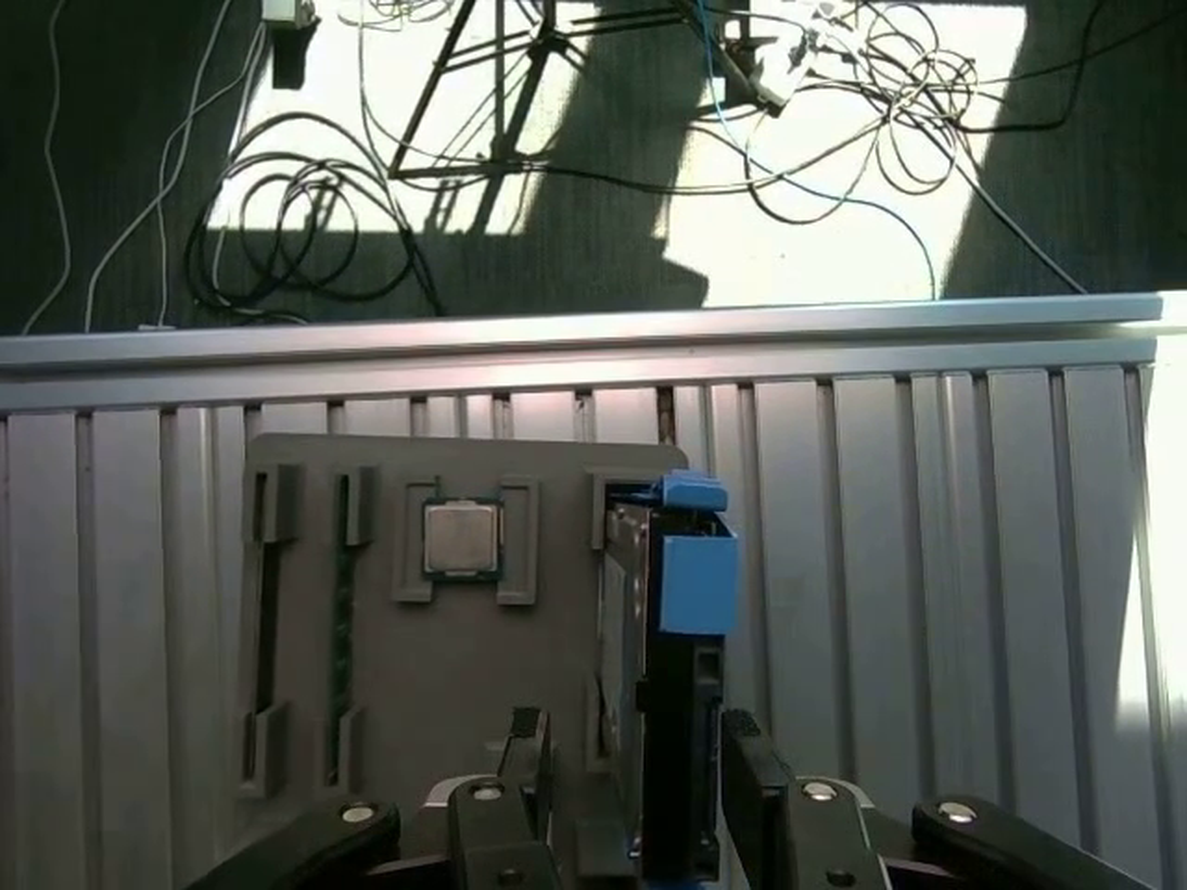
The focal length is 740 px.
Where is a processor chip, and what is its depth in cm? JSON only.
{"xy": [460, 538], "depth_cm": 33.3}
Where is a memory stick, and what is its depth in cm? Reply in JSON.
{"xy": [344, 622], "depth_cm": 32.8}
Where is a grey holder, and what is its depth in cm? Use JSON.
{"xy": [466, 677], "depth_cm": 34.1}
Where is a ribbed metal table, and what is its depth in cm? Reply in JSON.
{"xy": [928, 559], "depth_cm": 36.1}
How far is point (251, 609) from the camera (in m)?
0.33
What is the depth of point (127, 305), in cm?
120.4
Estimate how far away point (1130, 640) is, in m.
0.36
